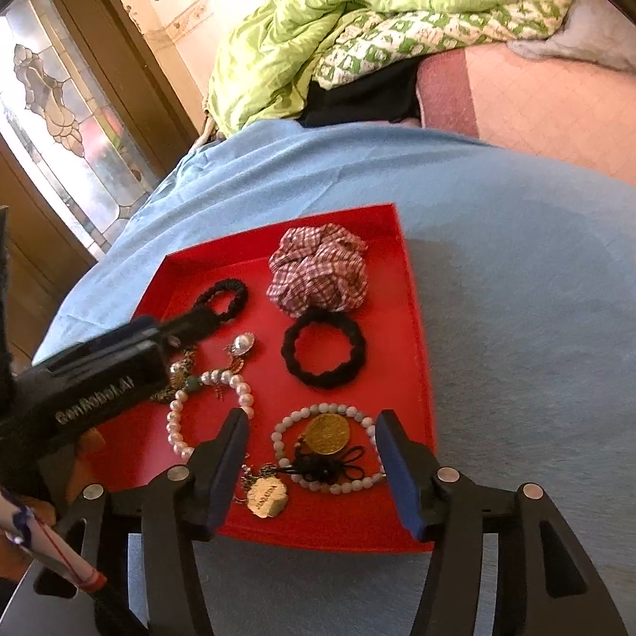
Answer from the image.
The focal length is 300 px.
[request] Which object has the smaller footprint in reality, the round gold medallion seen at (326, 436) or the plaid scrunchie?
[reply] the round gold medallion
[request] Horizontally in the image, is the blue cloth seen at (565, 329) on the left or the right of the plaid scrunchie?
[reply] right
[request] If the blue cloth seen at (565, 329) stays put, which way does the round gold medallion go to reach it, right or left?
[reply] right
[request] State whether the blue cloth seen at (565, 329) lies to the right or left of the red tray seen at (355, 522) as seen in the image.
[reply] right
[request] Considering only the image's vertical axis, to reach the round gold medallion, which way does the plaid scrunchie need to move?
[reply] down
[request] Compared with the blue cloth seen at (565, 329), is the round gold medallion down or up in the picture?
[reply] down
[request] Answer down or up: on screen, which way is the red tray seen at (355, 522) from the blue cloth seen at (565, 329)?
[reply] down
